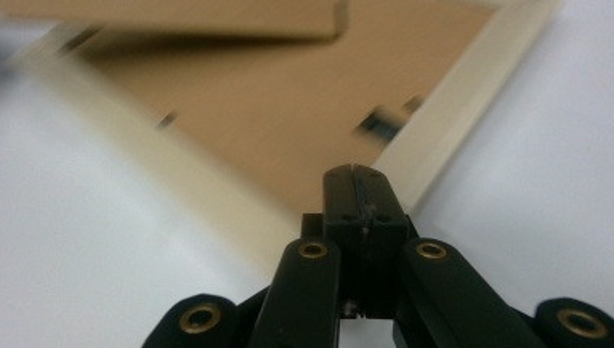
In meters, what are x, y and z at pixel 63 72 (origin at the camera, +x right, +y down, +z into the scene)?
(-0.147, -0.061, 0.214)

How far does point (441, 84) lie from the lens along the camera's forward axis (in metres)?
0.159

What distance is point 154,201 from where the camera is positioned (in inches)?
6.72

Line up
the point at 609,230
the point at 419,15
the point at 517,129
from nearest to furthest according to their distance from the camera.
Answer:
the point at 609,230
the point at 517,129
the point at 419,15

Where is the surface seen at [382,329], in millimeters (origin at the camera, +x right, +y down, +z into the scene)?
(27, 56, 123)

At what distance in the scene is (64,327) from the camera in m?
0.144

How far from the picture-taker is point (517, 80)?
177mm

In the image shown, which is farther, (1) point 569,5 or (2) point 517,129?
(1) point 569,5

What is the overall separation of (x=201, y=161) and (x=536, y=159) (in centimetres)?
15.0

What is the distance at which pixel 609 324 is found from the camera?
2.10 inches

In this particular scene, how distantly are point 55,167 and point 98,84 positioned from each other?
0.172 feet

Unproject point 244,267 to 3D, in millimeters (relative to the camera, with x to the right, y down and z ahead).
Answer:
(-26, 39, 146)

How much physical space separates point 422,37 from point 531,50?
6.3cm

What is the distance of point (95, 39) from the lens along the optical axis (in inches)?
9.07

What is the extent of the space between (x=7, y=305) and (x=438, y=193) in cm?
19.3

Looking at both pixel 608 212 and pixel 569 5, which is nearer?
pixel 608 212

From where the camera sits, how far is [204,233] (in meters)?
0.157

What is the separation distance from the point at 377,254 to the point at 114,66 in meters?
0.205

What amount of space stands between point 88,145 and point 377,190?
178 millimetres

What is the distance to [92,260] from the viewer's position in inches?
6.24

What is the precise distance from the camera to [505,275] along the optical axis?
0.128m

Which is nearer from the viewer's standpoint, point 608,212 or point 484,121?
point 608,212

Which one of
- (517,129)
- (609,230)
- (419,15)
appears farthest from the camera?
(419,15)
